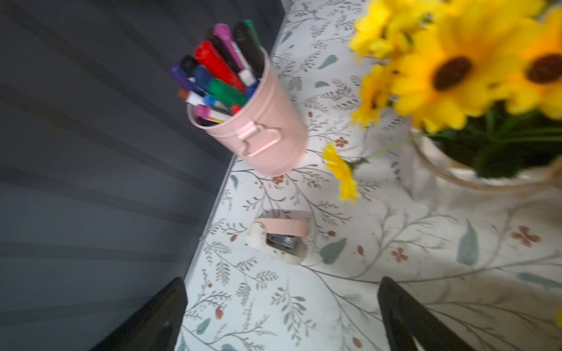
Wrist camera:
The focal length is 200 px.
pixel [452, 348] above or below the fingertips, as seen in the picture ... below
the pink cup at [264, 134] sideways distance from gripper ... 16 millimeters left
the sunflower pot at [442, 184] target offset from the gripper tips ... 109 millimeters right, 23 millimeters up, 54 millimeters forward
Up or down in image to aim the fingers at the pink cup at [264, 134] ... up
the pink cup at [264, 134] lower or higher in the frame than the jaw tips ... higher
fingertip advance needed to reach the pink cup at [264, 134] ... 124 millimeters
